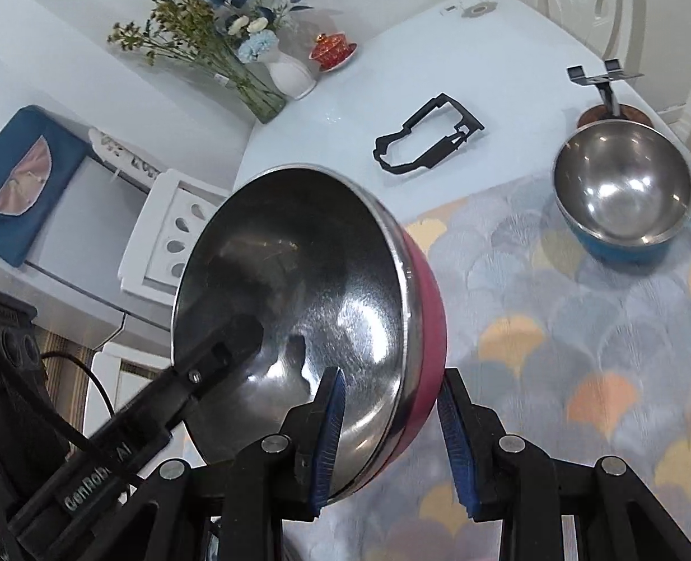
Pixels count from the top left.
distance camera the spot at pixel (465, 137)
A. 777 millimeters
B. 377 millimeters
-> B
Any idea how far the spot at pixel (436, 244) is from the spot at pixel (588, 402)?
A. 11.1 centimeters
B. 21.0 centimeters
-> B
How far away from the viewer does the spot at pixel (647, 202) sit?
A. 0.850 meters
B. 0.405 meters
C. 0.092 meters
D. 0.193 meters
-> D
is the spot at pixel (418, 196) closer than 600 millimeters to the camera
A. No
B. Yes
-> B
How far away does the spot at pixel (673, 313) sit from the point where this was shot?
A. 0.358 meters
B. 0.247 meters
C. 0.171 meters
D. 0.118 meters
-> C
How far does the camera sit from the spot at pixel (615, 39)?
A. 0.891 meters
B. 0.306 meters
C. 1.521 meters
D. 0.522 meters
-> B
